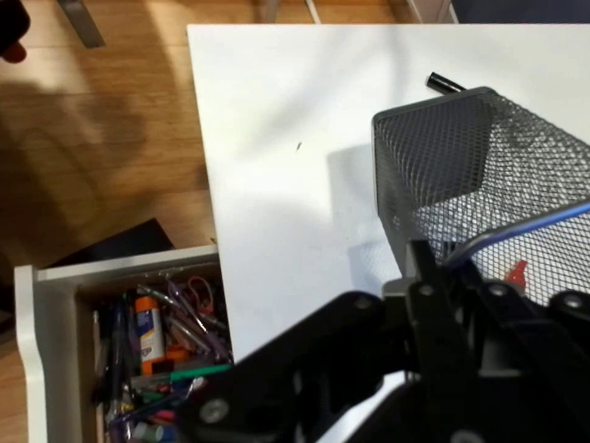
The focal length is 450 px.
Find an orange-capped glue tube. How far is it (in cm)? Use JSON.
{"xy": [147, 308], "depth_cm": 57.8}
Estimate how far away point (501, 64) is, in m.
0.393
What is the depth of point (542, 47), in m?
0.410
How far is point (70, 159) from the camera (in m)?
1.027
